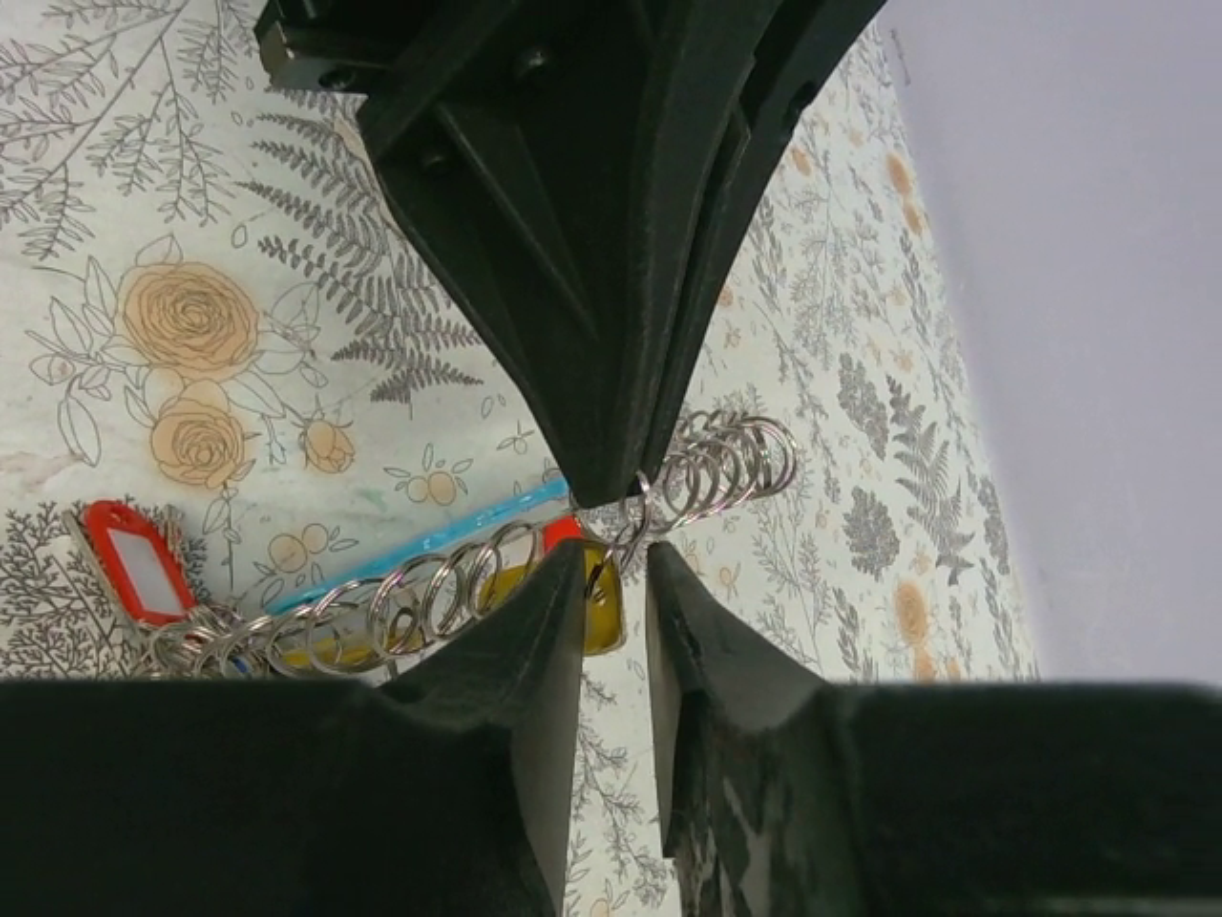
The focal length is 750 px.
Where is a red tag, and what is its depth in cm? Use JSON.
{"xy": [128, 545], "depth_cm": 20.1}
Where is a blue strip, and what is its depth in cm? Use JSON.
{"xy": [520, 505], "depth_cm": 29.7}
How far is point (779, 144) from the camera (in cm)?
13.0
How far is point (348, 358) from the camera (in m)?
0.27
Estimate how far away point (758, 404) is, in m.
0.42
